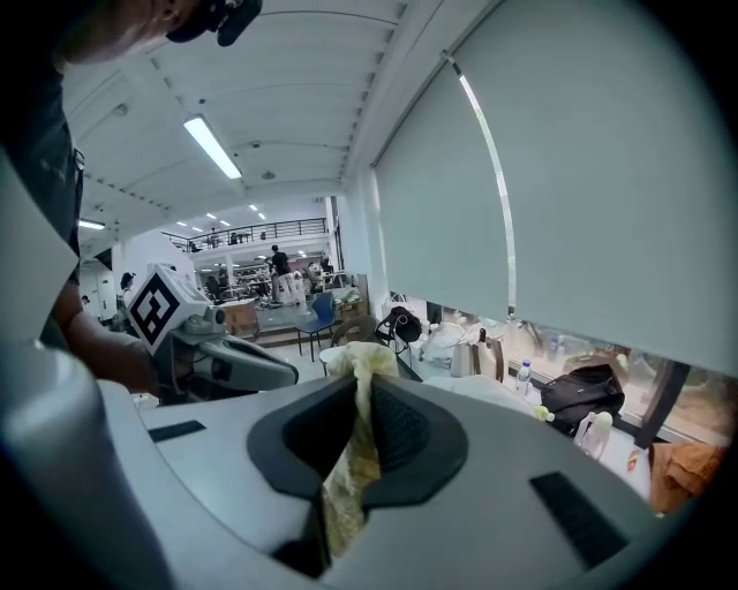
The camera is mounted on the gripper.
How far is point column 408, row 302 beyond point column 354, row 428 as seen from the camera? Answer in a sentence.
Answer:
Depth-wise, point column 408, row 302 exceeds point column 354, row 428 by 1.97m.
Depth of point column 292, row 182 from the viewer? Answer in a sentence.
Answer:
In this image, the depth of point column 292, row 182 is roughly 2.84m.
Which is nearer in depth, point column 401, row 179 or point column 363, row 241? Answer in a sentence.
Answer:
In the comparison between point column 401, row 179 and point column 363, row 241, the closer to the camera is point column 401, row 179.
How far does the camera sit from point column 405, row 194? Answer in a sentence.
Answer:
The distance between the lens and point column 405, row 194 is 1.63m.
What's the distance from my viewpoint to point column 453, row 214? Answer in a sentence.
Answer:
The depth of point column 453, row 214 is 1.07m.
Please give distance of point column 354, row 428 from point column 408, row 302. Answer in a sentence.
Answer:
The distance from point column 354, row 428 to point column 408, row 302 is 2.04m.
